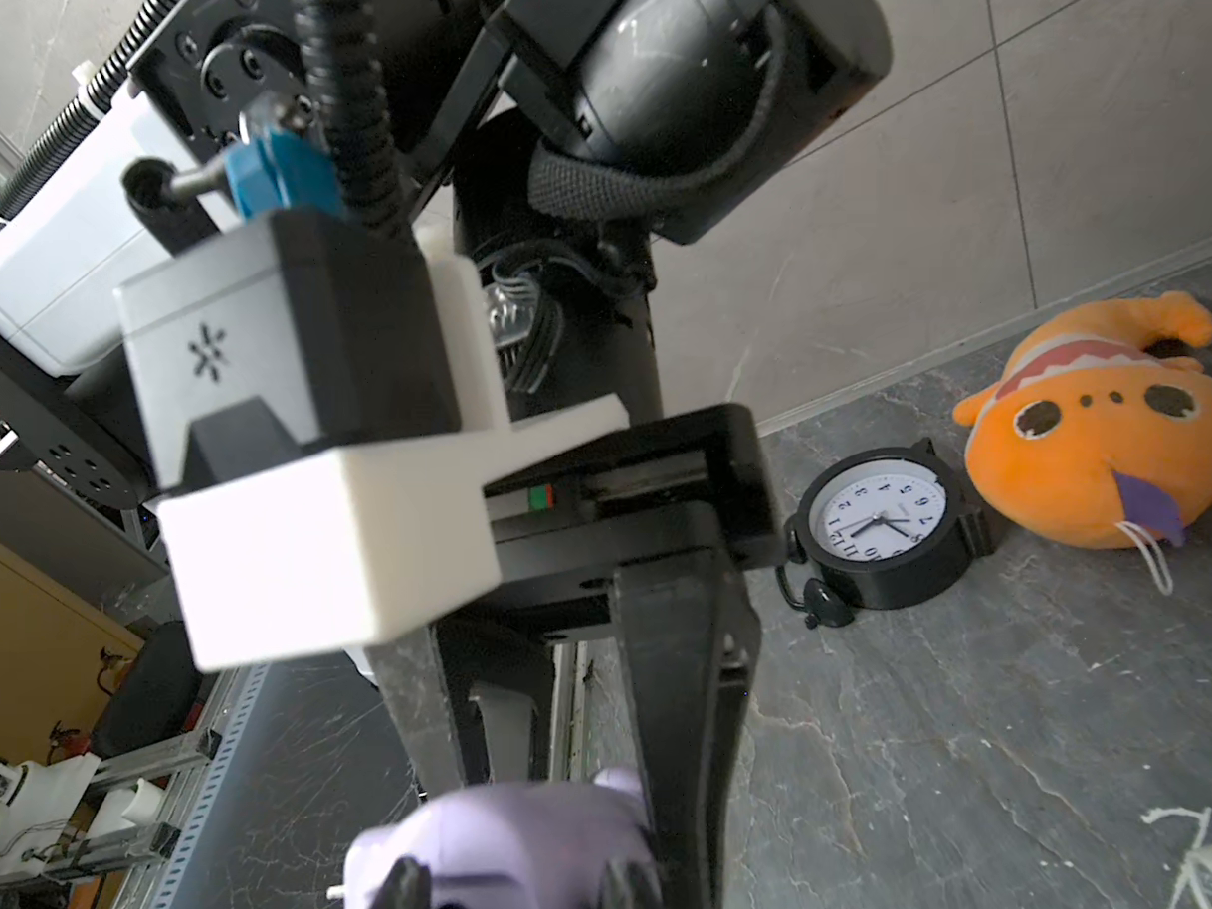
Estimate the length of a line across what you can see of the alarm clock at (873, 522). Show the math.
Actual span ≈ 10.9 cm
Endpoints: (854, 455), (899, 608)
Span in the image = √((899 - 854)² + (608 - 455)²) = 159 px
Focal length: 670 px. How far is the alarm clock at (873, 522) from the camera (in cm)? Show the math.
Distance = focal length · actual span / span in the image = 670 · 10.9 / 159 = 45.9 cm
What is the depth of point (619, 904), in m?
0.084
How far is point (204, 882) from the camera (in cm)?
68.2
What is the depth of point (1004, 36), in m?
0.469
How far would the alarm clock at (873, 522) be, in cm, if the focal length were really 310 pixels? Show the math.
Distance = focal length · actual span / span in the image = 310 · 10.9 / 159 = 21.3 cm
